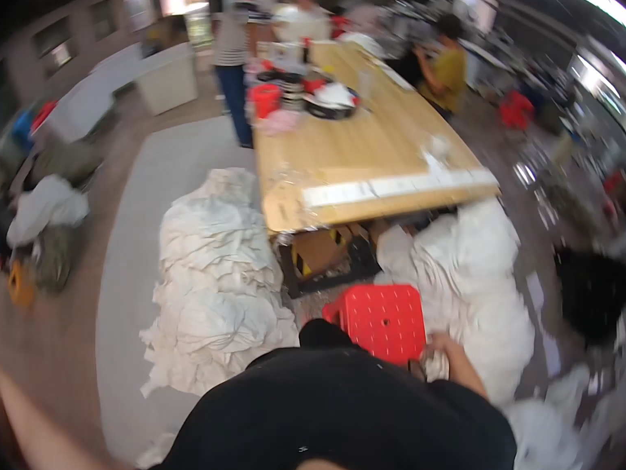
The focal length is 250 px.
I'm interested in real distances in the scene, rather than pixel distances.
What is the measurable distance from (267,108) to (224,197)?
0.724 m

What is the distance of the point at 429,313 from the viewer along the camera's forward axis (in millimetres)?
1065

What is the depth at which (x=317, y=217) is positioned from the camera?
0.752m

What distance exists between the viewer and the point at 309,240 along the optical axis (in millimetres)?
1276

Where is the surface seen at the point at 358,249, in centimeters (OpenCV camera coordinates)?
(25.1, 8.2, 137.2)

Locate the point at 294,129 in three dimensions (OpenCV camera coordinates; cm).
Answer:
(-7.6, -42.2, 93.9)

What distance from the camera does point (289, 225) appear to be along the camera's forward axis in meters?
0.741

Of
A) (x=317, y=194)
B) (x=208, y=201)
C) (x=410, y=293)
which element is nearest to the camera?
(x=317, y=194)

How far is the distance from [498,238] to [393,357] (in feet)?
2.162

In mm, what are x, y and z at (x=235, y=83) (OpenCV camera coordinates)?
(-528, -1018, 1405)

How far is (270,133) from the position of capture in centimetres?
92.4

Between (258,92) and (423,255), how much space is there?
1031 millimetres

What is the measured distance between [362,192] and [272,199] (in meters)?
0.293

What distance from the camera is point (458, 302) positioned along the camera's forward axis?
37.46 inches

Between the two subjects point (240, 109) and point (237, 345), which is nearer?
point (237, 345)

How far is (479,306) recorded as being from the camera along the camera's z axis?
2.876 feet

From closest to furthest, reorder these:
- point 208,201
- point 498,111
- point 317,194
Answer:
point 317,194 < point 208,201 < point 498,111

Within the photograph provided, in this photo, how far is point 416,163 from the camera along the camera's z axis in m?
0.870

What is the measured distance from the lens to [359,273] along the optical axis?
134.9cm

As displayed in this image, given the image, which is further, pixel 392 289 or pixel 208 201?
pixel 208 201

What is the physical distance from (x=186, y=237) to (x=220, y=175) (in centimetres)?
67.0

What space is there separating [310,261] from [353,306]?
45.8 centimetres

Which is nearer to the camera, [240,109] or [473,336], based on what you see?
[473,336]
